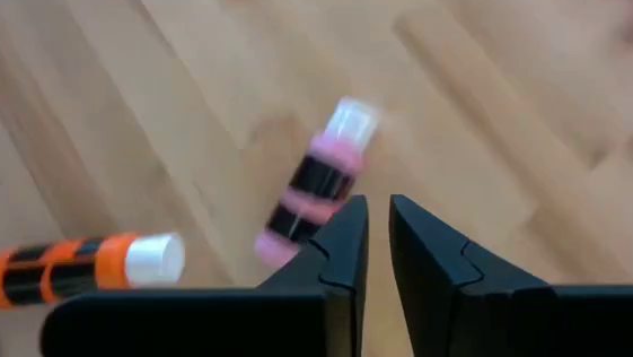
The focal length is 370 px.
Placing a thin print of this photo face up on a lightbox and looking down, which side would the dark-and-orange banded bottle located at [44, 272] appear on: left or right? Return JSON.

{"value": "left"}

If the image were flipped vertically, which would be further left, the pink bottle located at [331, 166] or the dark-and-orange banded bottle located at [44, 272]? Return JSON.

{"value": "the dark-and-orange banded bottle"}

